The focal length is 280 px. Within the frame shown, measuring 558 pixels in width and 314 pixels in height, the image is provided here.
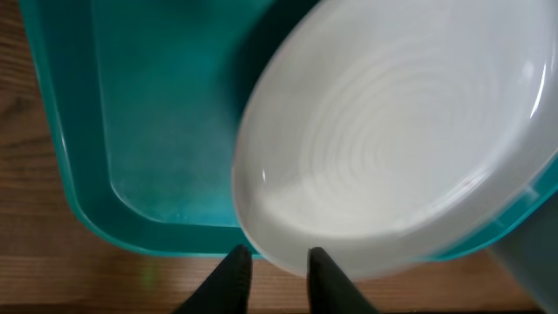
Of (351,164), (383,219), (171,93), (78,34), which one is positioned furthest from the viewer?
(383,219)

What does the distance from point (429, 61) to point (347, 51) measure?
0.131ft

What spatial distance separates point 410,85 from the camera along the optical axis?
13.4cm

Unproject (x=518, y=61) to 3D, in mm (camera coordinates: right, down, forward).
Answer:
(113, -46, 133)

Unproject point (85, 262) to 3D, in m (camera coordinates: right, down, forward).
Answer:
(-0.138, 0.074, 0.198)

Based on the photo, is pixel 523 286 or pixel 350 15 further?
pixel 523 286

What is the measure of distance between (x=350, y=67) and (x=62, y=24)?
0.113m

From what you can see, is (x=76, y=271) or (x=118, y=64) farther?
(x=76, y=271)

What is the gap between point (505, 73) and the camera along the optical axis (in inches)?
5.39

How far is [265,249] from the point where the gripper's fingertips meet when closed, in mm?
76

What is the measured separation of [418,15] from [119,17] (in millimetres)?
121

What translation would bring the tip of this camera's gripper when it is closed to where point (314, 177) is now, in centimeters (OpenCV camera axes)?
(2.0, -2.3, 6.1)

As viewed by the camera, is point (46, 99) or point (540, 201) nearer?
point (46, 99)

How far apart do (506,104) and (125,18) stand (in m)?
0.186

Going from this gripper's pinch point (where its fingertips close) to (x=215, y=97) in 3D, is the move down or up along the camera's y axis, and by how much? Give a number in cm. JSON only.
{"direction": "up", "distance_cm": 6.2}

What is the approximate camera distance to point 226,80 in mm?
131

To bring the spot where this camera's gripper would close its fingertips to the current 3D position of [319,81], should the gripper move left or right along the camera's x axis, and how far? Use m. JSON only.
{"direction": "right", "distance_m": 0.019}

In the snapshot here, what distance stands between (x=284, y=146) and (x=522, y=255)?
0.712 ft

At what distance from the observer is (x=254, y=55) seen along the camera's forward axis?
0.411 ft

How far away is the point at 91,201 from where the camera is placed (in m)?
0.148

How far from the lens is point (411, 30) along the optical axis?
11.8cm

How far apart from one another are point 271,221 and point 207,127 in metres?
0.066

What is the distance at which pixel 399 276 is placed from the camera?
0.912ft

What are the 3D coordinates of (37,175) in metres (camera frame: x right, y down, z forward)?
(-0.129, 0.010, 0.150)

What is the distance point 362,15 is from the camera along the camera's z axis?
0.115 metres

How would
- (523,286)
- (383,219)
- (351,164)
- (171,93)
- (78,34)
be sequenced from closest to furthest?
1. (78,34)
2. (171,93)
3. (351,164)
4. (383,219)
5. (523,286)

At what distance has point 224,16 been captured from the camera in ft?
0.376
